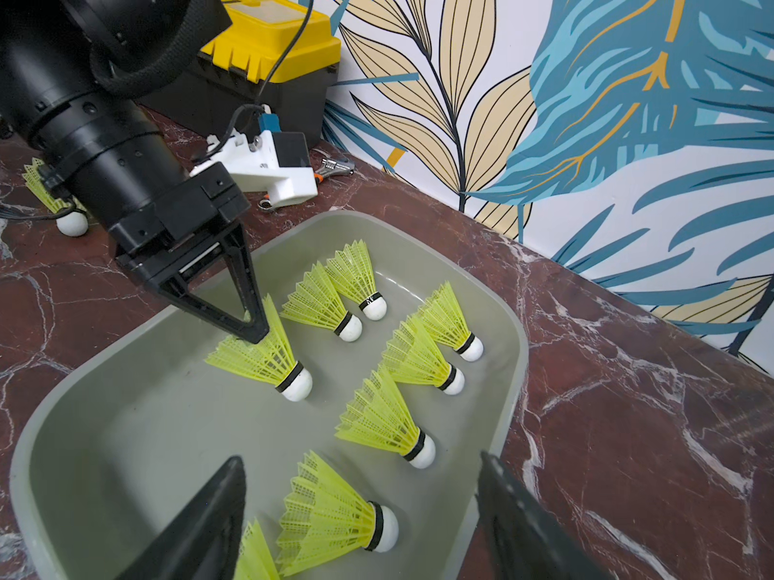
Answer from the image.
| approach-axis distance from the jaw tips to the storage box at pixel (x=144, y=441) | 0.109 meters |
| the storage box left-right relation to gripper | left |
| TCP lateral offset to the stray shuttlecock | 0.313 meters to the left |
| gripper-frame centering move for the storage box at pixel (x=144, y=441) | 0.166 meters to the left, 0.122 meters down |
